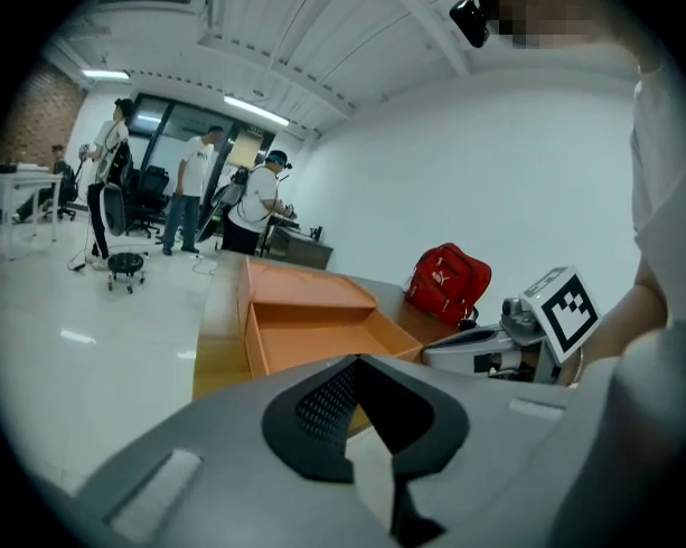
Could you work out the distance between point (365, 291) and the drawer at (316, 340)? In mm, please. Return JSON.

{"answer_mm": 155}

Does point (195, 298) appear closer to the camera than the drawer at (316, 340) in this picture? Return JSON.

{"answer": false}

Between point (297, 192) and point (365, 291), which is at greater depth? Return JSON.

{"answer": "point (297, 192)"}

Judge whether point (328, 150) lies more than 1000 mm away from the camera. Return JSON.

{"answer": true}

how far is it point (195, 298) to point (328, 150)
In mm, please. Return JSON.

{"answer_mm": 2703}

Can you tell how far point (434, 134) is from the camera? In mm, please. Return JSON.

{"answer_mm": 983}

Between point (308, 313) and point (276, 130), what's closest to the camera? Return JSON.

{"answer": "point (308, 313)"}

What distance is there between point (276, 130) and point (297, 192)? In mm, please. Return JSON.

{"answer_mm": 1637}

